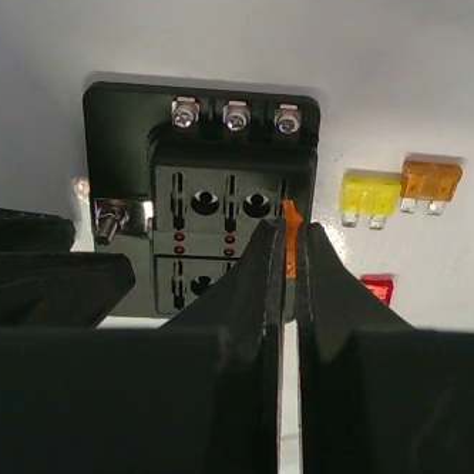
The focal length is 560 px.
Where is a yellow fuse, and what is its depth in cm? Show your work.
Location: (369, 194)
Edge pixels: (340, 198), (395, 202)
Apparent size = sqrt((395 - 340)^2 + (202 - 198)^2) = 55 px
True size ≈ 1.8 cm
Distance = focal length * true size / apparent size = 560 * 1.8 / 55 = 18.3 cm
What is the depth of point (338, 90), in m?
0.170
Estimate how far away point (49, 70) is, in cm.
16.3
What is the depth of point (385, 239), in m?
0.195
